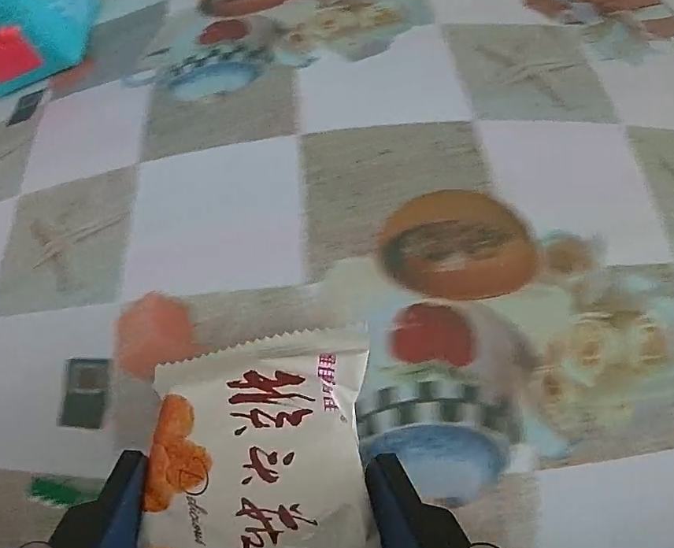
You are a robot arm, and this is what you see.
Distance (the white snack packet at (257, 488), the teal box at (5, 24)) - 236 mm
Distance (the spot at (341, 103), the spot at (278, 333)) - 94 mm
Distance (the spot at (25, 155), the spot at (175, 226)) - 107 mm
Distance (the spot at (442, 449), the spot at (188, 527)) - 74 mm
estimated depth of the white snack packet at (257, 488) - 97 mm
the teal box at (5, 24) depth from viewpoint - 174 mm
depth of the spot at (188, 527) - 89 mm
nearest pick (the spot at (77, 153), the spot at (278, 333)) - the spot at (278, 333)
